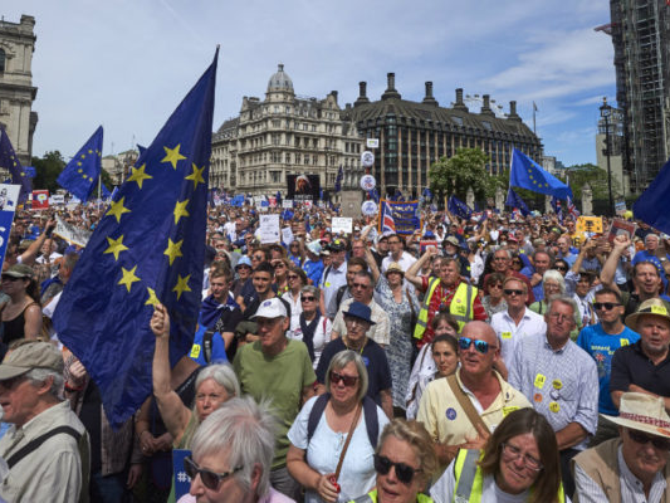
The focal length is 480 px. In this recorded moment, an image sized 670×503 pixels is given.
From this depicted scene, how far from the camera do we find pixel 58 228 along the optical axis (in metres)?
7.17

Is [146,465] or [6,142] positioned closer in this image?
[146,465]

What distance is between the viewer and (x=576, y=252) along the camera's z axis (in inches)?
425

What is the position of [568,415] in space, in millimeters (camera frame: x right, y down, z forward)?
(1783, 1251, 3707)

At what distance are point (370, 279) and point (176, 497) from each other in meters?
3.06

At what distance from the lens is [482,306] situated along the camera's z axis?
562 cm

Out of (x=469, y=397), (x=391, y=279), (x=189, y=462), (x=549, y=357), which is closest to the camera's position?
(x=189, y=462)

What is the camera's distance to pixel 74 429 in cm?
260

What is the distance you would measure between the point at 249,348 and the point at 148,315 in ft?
2.95

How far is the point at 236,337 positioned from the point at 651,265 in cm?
471

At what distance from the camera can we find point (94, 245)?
11.8 ft

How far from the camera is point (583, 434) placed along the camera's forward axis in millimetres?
3632

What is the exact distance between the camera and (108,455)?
3526mm

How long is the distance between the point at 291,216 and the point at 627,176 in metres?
53.9

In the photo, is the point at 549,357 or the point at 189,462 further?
the point at 549,357

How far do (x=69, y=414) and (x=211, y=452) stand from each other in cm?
104

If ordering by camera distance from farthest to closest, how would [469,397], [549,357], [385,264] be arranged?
[385,264] → [549,357] → [469,397]

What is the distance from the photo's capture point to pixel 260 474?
7.52ft

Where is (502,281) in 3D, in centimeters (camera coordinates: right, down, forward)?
(205, 36, 595)

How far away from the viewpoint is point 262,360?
3.88 meters

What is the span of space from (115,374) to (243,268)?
4460 millimetres

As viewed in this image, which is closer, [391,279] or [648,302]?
[648,302]

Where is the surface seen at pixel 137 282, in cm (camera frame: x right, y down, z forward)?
(-145, 23, 354)
